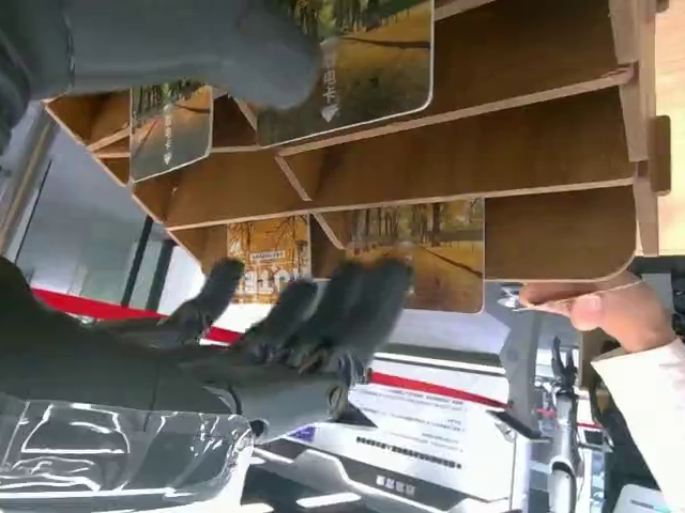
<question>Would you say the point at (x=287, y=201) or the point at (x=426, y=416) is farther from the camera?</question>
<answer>the point at (x=426, y=416)</answer>
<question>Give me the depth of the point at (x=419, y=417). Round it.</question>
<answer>6.45 metres</answer>
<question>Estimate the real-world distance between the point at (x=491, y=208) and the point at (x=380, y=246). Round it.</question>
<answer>0.04 metres</answer>
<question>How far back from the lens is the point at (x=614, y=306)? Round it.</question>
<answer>0.59 metres</answer>
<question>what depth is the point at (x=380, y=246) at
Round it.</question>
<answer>0.17 metres</answer>
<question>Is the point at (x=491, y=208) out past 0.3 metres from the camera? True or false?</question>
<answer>false</answer>
